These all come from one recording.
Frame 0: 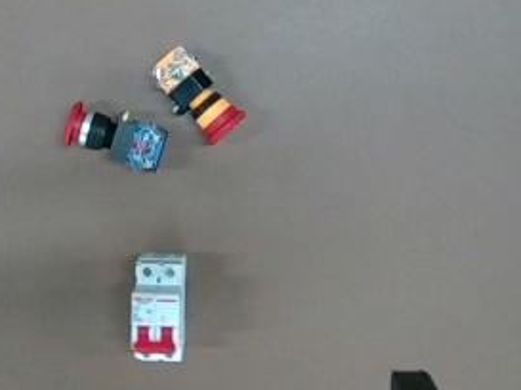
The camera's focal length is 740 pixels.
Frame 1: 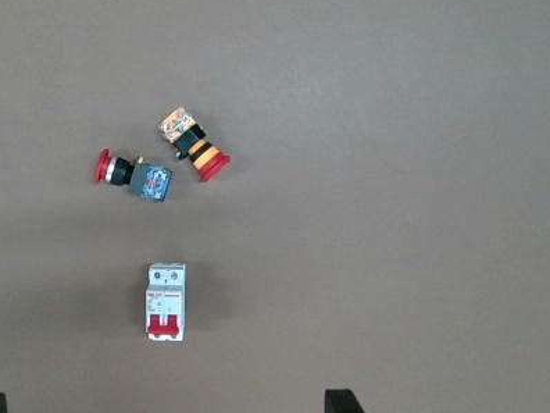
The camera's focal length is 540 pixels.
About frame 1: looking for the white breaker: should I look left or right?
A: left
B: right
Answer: A
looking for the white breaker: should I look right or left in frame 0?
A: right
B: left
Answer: B
